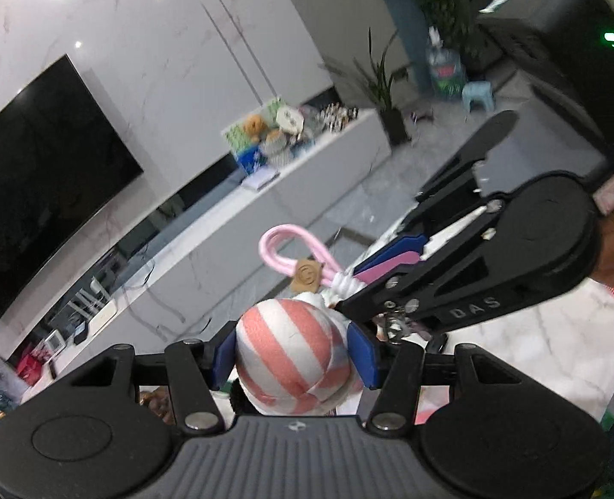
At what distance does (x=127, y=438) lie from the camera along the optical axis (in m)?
0.050

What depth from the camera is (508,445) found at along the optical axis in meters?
0.047

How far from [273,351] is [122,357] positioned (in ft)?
0.190

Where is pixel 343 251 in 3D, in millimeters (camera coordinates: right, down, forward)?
(165, 8, 1456)

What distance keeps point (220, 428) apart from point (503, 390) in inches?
2.72

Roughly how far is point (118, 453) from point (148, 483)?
0.010 metres

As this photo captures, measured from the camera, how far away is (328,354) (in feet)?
0.405

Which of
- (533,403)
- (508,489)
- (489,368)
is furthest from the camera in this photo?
(489,368)

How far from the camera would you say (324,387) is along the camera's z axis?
0.402ft

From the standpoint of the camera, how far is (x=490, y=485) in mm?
38

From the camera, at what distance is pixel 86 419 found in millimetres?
52

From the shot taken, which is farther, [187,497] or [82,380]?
[82,380]

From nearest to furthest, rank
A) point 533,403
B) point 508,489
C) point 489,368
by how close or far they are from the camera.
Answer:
1. point 508,489
2. point 533,403
3. point 489,368

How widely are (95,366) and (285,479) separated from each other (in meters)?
0.067

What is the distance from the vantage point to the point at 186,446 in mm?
52

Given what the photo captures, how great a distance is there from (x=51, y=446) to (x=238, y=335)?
0.296 ft

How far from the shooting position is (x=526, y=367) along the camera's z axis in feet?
1.115

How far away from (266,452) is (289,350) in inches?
2.68

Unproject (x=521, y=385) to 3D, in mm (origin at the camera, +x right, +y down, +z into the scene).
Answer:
(57, 35, 66)

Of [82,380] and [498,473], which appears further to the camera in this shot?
[82,380]

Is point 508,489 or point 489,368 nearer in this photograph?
point 508,489

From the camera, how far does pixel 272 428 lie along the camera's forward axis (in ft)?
0.198

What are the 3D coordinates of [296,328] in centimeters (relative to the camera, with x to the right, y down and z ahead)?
(-0.4, 3.1, 12.5)
